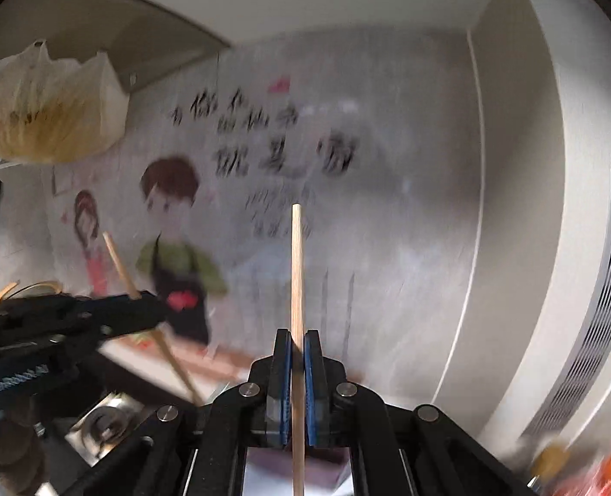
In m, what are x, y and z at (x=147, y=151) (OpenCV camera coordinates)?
(-0.317, -0.204, 0.445)

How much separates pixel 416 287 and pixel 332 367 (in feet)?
1.03

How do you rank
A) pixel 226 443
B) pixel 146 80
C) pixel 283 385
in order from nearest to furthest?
pixel 226 443
pixel 283 385
pixel 146 80

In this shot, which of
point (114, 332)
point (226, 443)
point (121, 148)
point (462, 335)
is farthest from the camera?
point (121, 148)

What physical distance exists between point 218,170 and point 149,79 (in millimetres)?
273

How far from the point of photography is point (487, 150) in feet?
0.90

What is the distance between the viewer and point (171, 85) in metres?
0.39

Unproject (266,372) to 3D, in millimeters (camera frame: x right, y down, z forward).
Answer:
(-14, 44, 87)

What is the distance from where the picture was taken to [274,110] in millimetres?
357

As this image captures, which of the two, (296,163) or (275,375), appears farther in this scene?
(296,163)

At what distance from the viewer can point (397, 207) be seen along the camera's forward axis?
34.5 centimetres

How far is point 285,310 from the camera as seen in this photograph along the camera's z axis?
44.2 cm

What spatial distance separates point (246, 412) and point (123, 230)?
62.8cm

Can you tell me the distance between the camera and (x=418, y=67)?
0.28 m

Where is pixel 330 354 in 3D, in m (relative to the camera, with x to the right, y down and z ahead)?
(0.046, 0.187, 0.441)

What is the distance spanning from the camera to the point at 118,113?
343 mm

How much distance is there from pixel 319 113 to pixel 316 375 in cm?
34.7

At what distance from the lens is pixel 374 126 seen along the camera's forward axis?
1.065 feet

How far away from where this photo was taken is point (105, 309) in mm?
105

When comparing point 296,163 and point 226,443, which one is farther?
point 296,163

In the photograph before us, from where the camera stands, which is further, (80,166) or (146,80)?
(80,166)

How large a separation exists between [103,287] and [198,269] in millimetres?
437

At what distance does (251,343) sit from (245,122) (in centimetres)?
39.9
